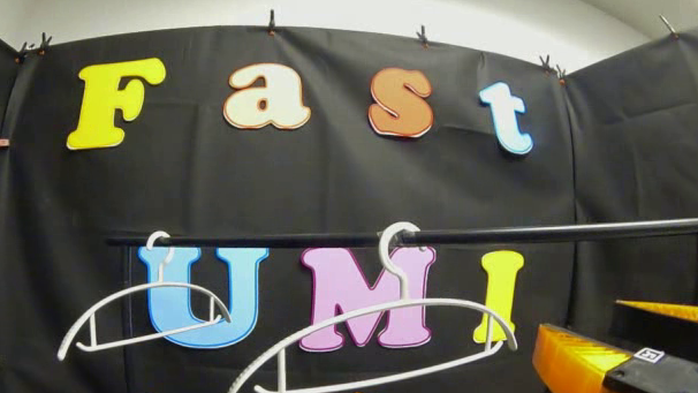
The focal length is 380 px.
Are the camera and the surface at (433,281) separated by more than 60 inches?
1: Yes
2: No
2
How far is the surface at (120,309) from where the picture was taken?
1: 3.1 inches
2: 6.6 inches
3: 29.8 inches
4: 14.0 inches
3
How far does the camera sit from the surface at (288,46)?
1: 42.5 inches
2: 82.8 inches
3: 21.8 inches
1
